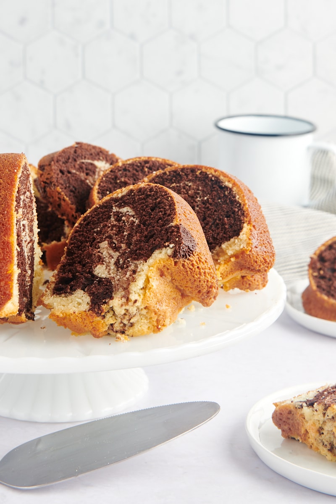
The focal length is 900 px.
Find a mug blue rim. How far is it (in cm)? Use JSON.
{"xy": [267, 116], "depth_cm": 82.5}
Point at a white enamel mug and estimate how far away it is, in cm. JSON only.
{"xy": [268, 154], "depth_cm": 77.1}
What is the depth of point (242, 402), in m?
0.525
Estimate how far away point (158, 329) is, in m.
0.497
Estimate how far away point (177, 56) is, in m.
0.872
